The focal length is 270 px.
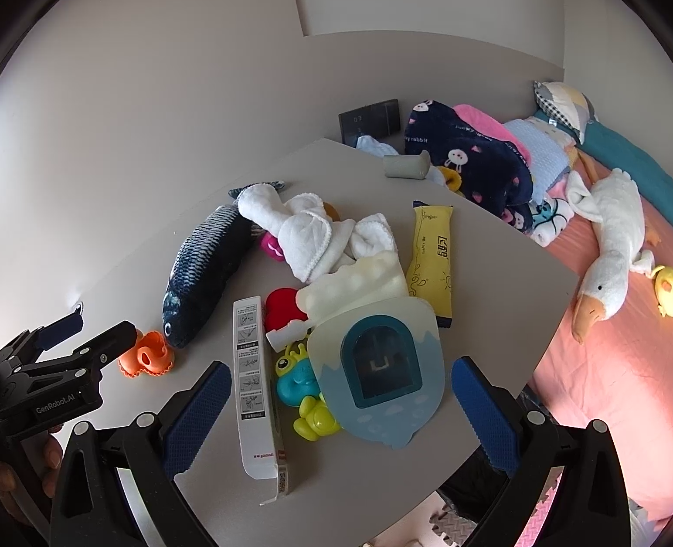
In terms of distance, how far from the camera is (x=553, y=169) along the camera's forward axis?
583 mm

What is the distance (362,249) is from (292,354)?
0.336 feet

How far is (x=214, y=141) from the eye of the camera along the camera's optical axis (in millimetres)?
368

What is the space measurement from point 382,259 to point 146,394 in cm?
26.7

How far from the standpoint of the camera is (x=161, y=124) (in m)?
0.292

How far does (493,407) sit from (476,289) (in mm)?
183

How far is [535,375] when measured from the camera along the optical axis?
0.637m

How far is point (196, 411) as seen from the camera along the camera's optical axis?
7.4 centimetres

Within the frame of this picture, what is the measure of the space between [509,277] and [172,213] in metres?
0.493

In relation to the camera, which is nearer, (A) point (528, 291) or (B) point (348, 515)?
(B) point (348, 515)

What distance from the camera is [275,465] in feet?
0.452

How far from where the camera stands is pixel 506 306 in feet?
0.695

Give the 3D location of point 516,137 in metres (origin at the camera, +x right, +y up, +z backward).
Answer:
(0.577, 0.450, -0.636)

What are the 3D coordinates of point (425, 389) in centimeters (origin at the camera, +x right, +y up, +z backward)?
(5.8, -7.5, -15.6)

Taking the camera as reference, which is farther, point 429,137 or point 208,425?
point 429,137

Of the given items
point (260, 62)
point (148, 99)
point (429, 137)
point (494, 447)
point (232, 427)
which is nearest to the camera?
point (494, 447)

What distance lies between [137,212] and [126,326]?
31.4 cm

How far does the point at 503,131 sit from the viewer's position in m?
0.463

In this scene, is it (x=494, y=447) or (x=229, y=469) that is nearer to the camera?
(x=494, y=447)

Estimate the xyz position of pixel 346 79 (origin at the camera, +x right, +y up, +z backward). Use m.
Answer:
(0.018, 0.386, -0.431)

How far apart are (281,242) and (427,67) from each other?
64.7 centimetres

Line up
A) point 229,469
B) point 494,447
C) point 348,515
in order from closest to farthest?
1. point 494,447
2. point 348,515
3. point 229,469

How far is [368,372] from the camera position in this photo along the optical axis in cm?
15.4
